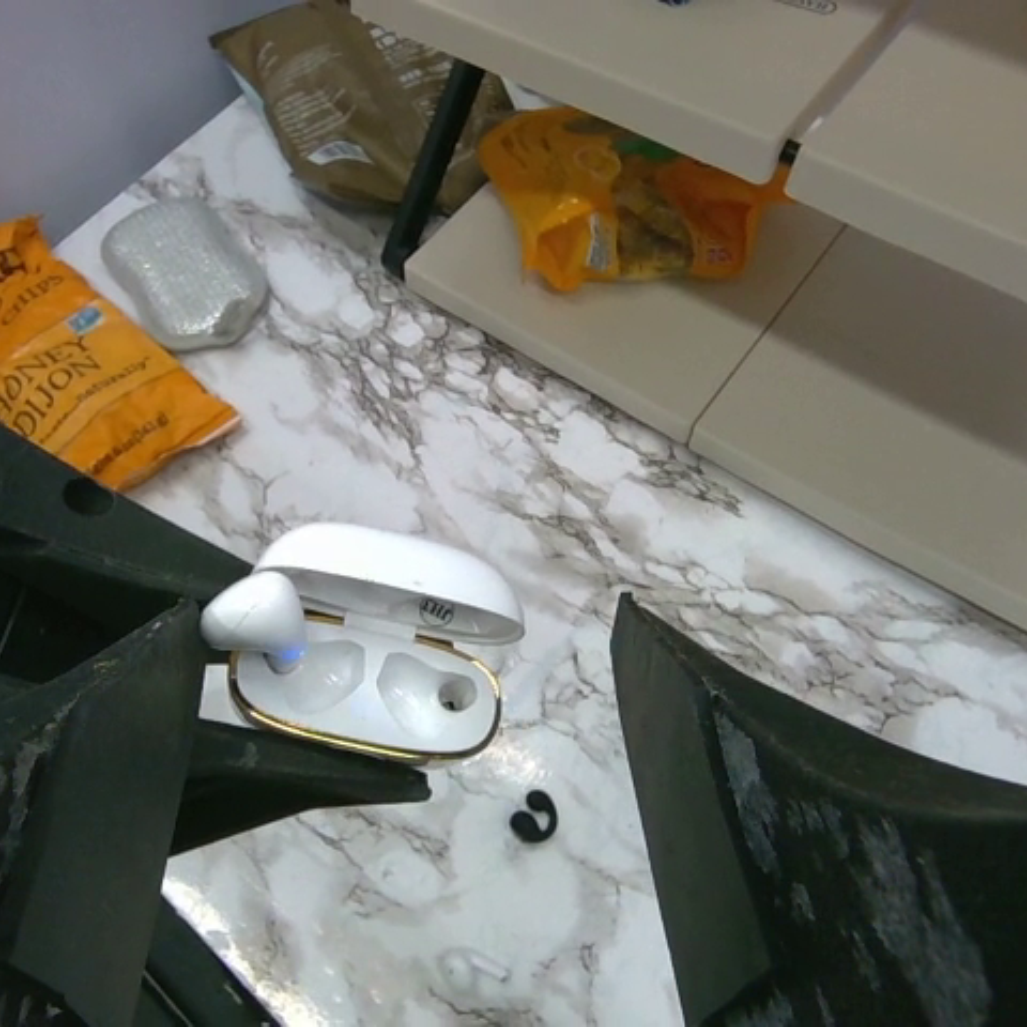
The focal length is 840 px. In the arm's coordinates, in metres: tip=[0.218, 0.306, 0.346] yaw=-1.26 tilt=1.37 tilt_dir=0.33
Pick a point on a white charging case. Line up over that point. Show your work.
White charging case: at (381, 685)
Going straight down, the gripper lands at: (420, 664)
Offset right in the image ≈ -0.008 m
Offset up in the image ≈ -0.005 m
Image right, in the arm's axes = (cos(yaw), sin(yaw)) = (cos(-1.26), sin(-1.26)) = (0.306, -0.952)
Image up, in the arm's axes = (-sin(yaw), cos(yaw)) = (0.952, 0.306)
Move = offset right * image right + offset up * image up = -0.008 * (0.306, -0.952) + (-0.005) * (0.952, 0.306) = (-0.007, 0.006) m
New position = tip + move = (0.218, 0.306) + (-0.007, 0.006) = (0.211, 0.312) m
Length of the move = sqrt((-0.007)^2 + 0.006^2) = 0.009 m
Lined up before the move (within 0.02 m)? 0.009 < 0.02, so yes
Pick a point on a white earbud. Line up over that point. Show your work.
White earbud: at (257, 615)
Going straight down, the gripper lands at: (420, 664)
Offset right in the image ≈ -0.027 m
Offset up in the image ≈ 0.002 m
Image right, in the arm's axes = (cos(yaw), sin(yaw)) = (cos(-1.26), sin(-1.26)) = (0.306, -0.952)
Image up, in the arm's axes = (-sin(yaw), cos(yaw)) = (0.952, 0.306)
Move = offset right * image right + offset up * image up = -0.027 * (0.306, -0.952) + 0.002 * (0.952, 0.306) = (-0.006, 0.026) m
New position = tip + move = (0.218, 0.306) + (-0.006, 0.026) = (0.212, 0.332) m
Length of the move = sqrt((-0.006)^2 + 0.026^2) = 0.027 m
Lined up before the move (within 0.02 m)? 0.027 >= 0.02, so no
